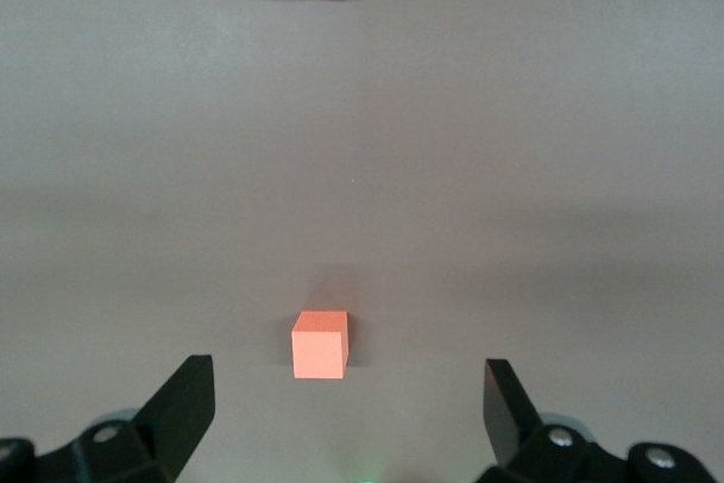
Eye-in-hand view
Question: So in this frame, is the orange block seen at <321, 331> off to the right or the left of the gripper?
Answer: left

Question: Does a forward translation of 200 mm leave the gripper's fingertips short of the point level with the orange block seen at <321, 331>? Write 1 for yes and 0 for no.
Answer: 1

